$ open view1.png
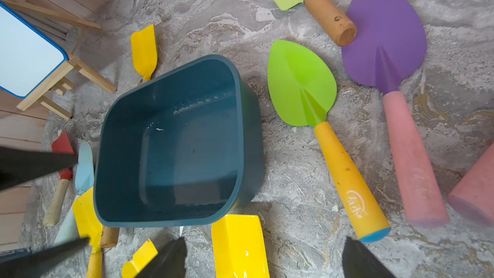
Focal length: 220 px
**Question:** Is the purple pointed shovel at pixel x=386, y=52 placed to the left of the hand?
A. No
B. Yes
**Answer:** A. No

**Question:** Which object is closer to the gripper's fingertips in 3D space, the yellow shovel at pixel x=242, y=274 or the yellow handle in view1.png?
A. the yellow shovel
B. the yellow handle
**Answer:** B. the yellow handle

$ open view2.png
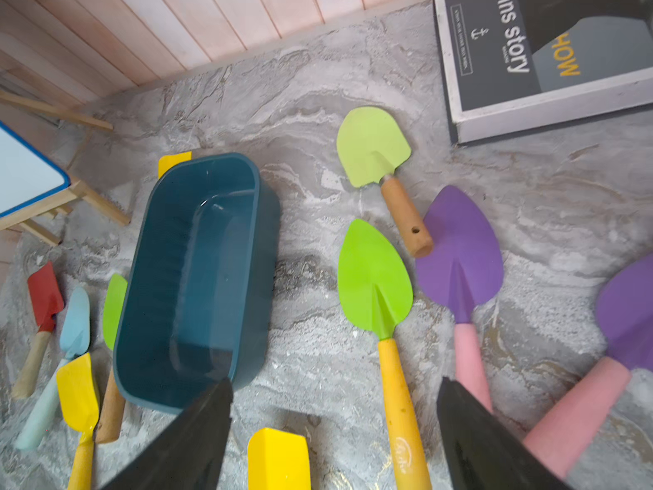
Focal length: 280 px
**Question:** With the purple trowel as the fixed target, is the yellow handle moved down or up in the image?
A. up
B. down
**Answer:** A. up

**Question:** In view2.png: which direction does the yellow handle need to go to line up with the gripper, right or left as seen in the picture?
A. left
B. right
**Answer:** A. left

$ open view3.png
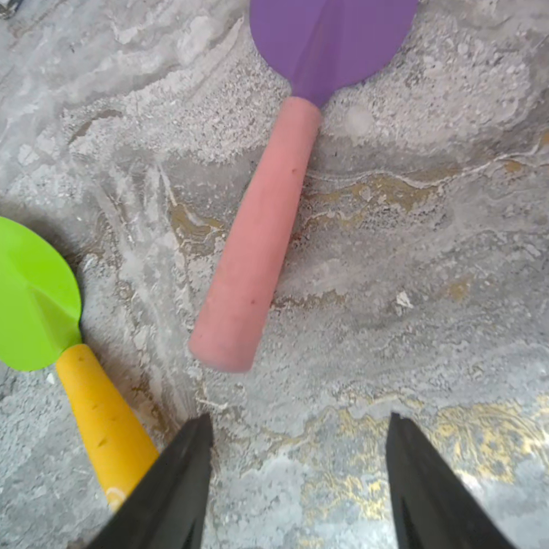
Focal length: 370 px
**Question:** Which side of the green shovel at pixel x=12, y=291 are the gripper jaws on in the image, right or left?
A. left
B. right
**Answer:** B. right

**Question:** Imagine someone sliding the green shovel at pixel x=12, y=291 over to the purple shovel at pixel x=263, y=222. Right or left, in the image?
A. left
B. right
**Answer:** B. right

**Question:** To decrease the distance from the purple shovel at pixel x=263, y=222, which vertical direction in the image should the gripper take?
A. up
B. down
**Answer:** A. up

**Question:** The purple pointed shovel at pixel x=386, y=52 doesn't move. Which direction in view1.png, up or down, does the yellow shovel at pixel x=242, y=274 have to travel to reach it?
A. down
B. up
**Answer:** B. up

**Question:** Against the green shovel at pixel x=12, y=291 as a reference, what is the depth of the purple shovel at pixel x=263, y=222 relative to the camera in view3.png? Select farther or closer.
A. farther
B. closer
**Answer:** B. closer

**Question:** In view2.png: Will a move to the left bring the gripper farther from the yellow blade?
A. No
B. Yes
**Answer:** A. No

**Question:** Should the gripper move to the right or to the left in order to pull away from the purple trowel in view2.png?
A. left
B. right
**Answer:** A. left

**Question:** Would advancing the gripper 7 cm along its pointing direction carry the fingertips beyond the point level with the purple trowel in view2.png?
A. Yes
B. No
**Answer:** B. No

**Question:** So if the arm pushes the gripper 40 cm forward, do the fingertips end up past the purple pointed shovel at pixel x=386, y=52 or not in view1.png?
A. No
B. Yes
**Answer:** B. Yes

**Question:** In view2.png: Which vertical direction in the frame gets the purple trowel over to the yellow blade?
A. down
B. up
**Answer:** A. down

